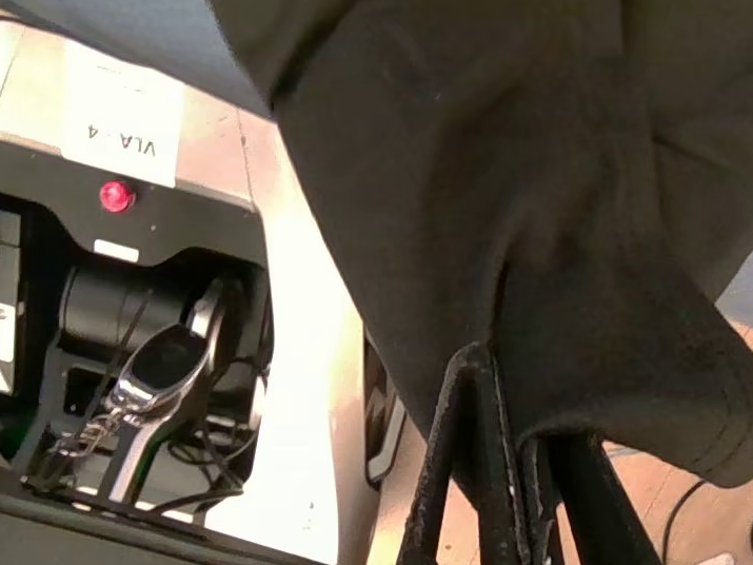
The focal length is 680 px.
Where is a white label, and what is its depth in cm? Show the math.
Location: (121, 99)
Edge pixels: (65, 100), (179, 129)
Span in pixels = √((179 - 65)² + (129 - 100)²) = 118 px
True span ≈ 9.9 cm
Distance from the camera = focal length · true span / span in pixels = 680 · 9.9 / 118 = 57.1 cm
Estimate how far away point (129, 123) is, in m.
0.563
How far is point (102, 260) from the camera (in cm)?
60.9
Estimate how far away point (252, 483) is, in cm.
65.7
